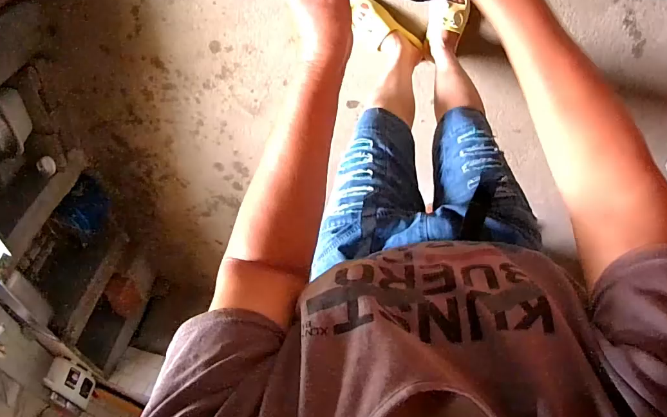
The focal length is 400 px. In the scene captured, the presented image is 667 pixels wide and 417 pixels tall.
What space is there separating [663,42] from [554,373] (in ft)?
4.16

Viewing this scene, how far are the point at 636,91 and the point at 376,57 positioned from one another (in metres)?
0.91

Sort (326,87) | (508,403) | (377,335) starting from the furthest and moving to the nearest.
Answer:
(326,87), (377,335), (508,403)

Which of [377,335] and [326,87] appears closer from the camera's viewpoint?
[377,335]

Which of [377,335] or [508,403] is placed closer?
[508,403]

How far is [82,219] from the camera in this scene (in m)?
1.70

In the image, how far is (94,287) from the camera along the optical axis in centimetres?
184.1

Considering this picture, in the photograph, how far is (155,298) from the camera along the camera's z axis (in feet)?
7.22

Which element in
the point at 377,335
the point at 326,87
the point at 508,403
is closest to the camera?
the point at 508,403

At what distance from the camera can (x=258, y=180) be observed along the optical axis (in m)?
0.35

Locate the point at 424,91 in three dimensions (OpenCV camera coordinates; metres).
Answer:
(0.295, -0.379, 1.228)

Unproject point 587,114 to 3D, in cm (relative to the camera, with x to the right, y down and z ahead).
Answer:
(18.4, -6.5, 24.0)

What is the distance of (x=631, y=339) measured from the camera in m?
0.18

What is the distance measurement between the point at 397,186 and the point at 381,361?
47.3cm

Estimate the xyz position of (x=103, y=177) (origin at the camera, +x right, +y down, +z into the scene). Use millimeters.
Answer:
(-1116, -120, 1686)

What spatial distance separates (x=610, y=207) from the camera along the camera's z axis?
0.24 meters

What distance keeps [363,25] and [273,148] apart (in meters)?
0.81

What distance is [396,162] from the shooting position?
700 mm

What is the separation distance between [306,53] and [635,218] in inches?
11.51

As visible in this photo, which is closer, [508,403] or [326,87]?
[508,403]

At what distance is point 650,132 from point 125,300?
8.828 feet

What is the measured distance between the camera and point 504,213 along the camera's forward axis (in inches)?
21.93

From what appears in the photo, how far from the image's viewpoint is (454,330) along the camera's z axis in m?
0.25
